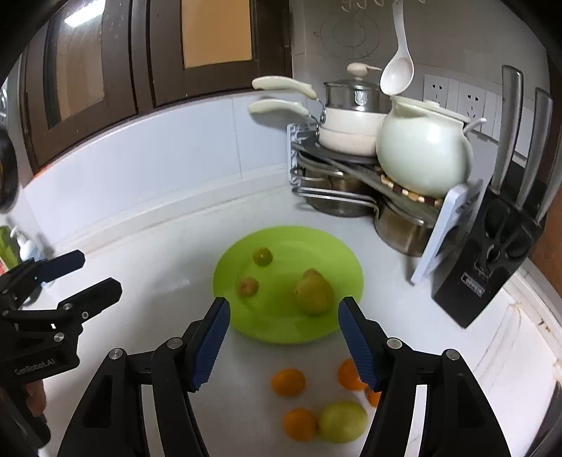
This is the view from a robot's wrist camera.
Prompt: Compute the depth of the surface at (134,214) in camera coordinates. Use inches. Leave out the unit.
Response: 16.3

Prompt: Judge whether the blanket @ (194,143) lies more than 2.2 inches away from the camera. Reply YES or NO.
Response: not in view

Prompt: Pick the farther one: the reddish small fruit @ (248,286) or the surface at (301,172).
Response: surface at (301,172)

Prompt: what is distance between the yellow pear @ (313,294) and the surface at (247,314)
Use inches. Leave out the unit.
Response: 3.6

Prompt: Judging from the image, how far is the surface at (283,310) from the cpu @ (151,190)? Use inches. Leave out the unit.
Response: no cpu in view

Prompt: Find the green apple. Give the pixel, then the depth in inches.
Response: (342,421), 5.4 inches

